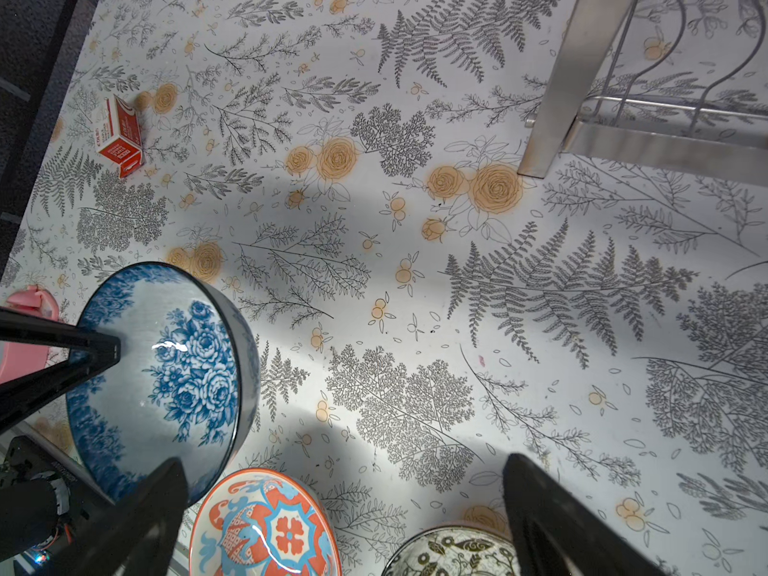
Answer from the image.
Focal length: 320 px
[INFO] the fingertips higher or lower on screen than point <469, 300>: lower
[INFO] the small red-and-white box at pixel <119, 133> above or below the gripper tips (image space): above
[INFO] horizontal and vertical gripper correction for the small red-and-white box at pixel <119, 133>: left 10.5 in, then up 2.9 in
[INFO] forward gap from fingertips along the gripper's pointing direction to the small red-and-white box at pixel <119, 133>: 13.9 in
